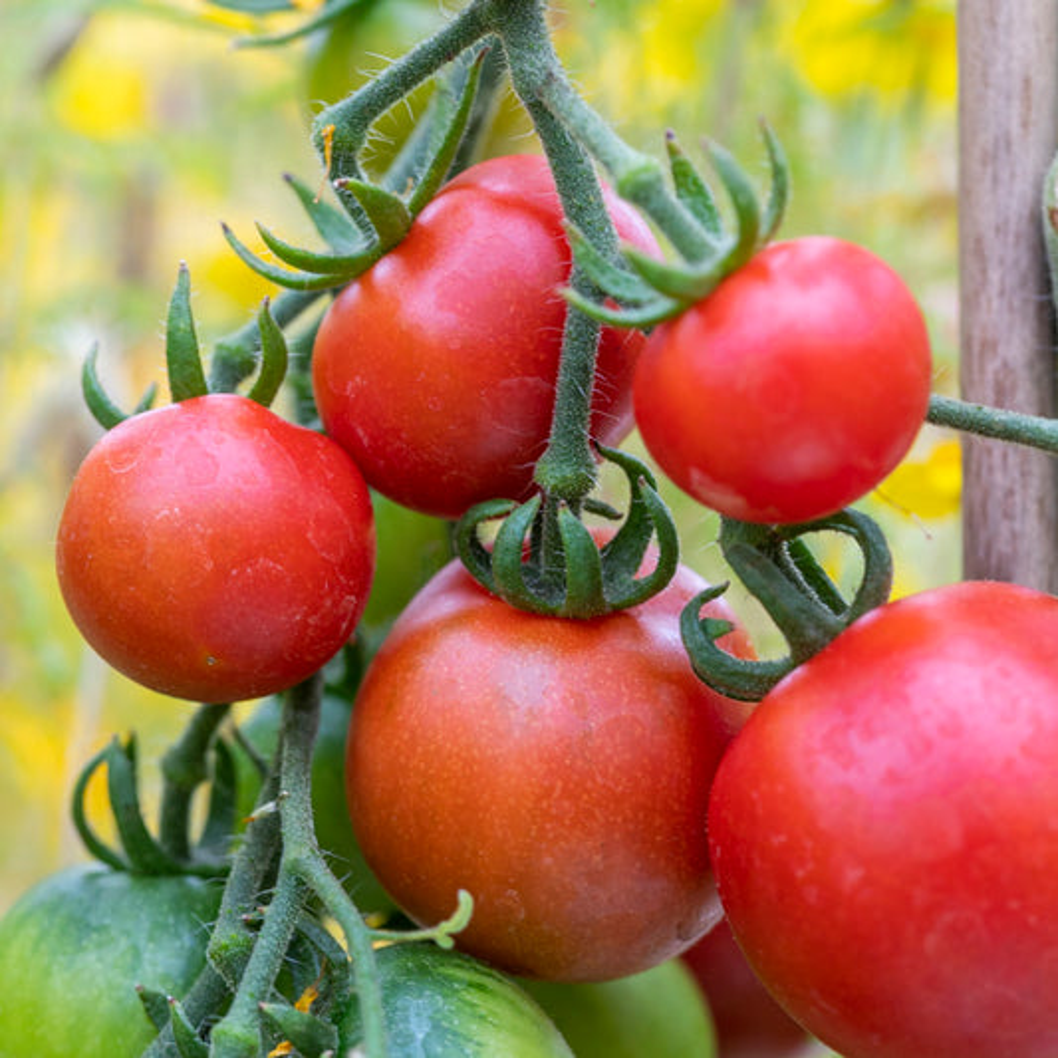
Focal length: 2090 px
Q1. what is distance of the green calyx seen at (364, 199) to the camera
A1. Looks like 31 cm.

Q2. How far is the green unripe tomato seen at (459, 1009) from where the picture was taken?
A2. Depth: 31 cm.

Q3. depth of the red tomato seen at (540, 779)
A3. It's about 30 cm away.

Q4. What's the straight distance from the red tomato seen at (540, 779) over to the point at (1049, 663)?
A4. Looks like 7 cm.

